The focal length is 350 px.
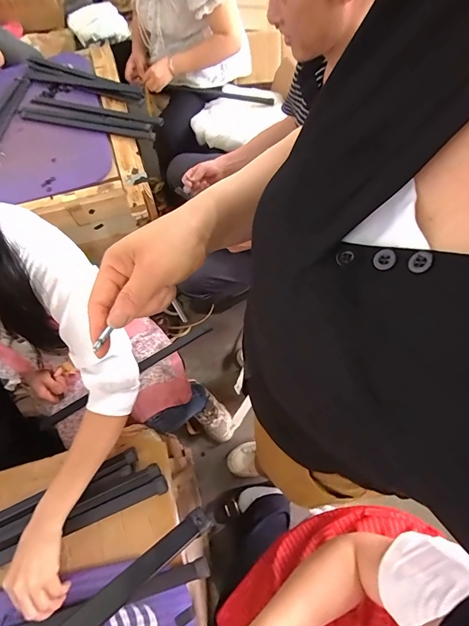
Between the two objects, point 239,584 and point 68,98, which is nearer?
point 239,584

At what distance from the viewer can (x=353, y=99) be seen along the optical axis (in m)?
0.213

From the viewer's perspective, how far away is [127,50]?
1283 millimetres

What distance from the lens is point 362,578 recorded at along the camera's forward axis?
51.5 centimetres

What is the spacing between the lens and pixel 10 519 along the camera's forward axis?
50.2 cm

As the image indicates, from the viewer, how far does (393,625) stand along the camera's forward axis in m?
0.538

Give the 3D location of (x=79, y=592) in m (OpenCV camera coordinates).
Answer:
(-0.223, 0.397, 0.480)

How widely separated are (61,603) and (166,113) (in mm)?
1311

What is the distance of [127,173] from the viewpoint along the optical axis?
93.1 centimetres

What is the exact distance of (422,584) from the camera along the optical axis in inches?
17.57

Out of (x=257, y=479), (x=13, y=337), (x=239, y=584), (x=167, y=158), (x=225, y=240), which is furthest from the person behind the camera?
(x=167, y=158)

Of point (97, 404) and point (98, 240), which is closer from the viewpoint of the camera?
point (97, 404)

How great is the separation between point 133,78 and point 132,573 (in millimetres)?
1449

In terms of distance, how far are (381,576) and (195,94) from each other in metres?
1.387

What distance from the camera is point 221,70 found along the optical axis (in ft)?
4.002

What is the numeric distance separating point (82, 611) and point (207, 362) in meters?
0.975

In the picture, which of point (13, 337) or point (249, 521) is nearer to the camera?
point (13, 337)

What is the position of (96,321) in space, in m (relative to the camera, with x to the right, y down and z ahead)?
(-0.110, 0.007, 0.264)

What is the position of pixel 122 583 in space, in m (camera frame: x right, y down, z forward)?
(-0.097, 0.229, 0.290)

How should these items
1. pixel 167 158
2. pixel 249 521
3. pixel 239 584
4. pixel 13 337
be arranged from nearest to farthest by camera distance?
pixel 13 337, pixel 239 584, pixel 249 521, pixel 167 158

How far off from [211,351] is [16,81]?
113.9 cm

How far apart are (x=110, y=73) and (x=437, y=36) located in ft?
4.105

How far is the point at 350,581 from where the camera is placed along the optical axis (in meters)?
0.502
